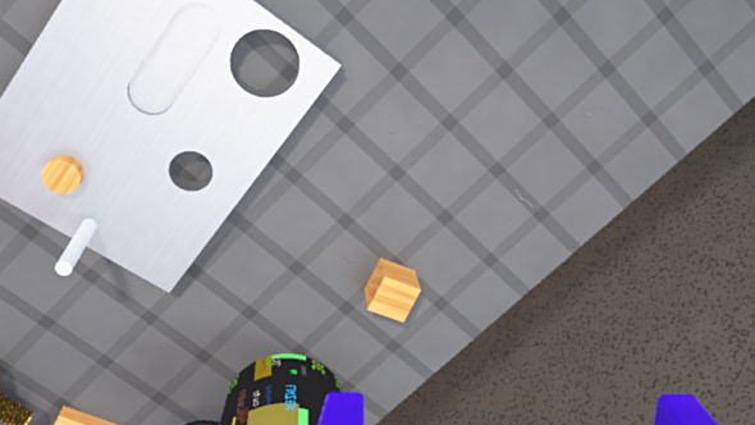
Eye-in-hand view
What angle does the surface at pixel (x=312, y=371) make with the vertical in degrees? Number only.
5
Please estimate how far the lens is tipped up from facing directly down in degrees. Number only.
25
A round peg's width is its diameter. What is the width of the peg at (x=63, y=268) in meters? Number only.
0.008
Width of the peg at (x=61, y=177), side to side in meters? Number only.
0.020
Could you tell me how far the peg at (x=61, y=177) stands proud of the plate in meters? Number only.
0.008
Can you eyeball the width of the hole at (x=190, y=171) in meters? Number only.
0.025
